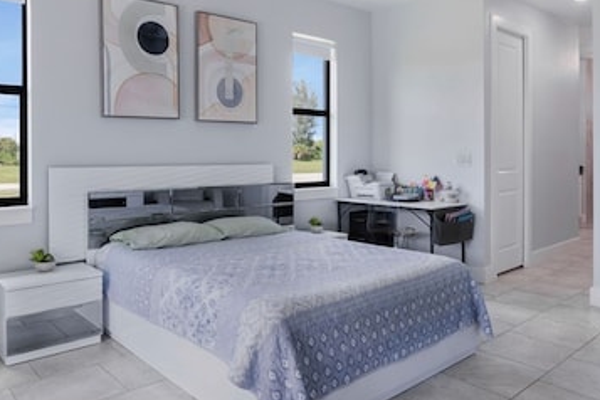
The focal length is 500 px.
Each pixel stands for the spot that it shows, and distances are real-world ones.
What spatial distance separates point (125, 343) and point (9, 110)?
1763mm

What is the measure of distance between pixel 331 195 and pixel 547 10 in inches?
126

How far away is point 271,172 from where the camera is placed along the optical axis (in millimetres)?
4717

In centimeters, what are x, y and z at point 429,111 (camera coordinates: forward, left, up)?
(507, -134, 92)

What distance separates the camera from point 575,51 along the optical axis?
6.08 metres

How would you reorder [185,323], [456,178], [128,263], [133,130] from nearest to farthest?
1. [185,323]
2. [128,263]
3. [133,130]
4. [456,178]

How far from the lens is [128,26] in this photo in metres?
3.70

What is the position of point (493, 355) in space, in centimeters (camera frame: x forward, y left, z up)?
(316, -119, -94)

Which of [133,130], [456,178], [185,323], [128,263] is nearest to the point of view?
[185,323]

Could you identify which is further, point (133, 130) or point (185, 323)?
point (133, 130)

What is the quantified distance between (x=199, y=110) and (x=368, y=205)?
1.98 m

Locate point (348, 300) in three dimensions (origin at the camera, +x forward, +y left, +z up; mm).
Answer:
(2433, -235, -467)

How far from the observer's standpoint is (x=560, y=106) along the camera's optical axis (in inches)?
232

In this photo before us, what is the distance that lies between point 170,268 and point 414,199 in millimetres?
2742

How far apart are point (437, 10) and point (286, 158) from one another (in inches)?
84.2

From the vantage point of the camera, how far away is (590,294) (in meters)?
4.08

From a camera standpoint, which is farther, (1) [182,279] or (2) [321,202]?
(2) [321,202]

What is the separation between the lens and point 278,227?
424cm

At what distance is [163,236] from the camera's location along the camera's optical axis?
139 inches

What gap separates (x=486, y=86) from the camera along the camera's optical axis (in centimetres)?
463

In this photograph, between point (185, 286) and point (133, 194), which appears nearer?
point (185, 286)

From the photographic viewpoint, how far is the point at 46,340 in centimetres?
326

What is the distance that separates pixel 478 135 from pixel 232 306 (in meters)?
3.24
